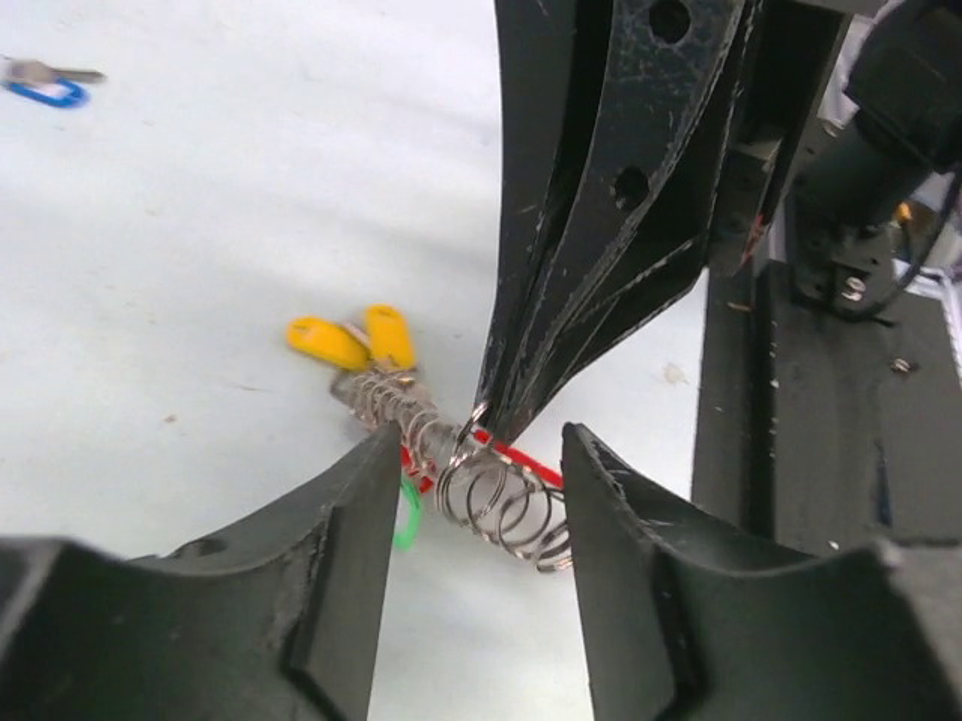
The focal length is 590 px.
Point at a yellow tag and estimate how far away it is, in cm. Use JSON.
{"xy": [322, 338], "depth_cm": 29.5}
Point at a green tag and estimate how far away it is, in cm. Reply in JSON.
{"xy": [406, 533], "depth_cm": 25.4}
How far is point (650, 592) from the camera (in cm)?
7.3
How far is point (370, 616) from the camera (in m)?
0.115
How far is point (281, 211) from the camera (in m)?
0.346
